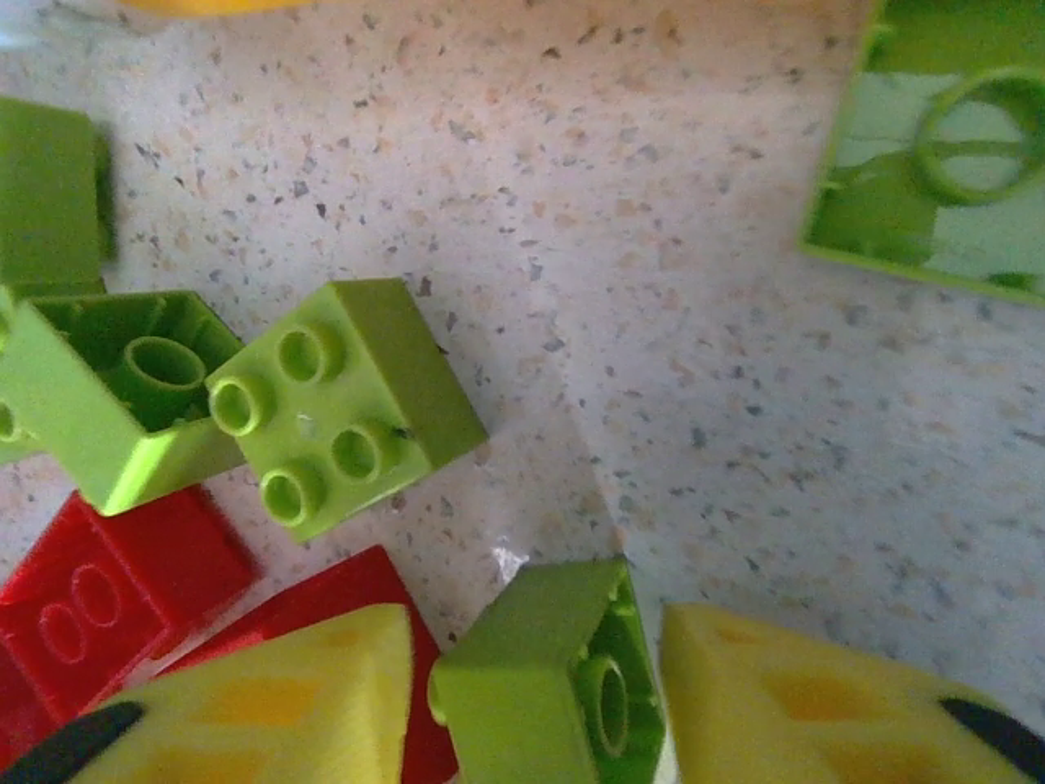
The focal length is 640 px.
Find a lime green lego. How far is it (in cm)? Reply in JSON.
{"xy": [343, 404], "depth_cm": 9.4}
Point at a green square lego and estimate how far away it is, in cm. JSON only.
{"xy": [62, 391], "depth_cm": 9.8}
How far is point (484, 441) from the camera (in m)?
0.108
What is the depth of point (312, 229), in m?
0.113
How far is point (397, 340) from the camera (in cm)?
9.9
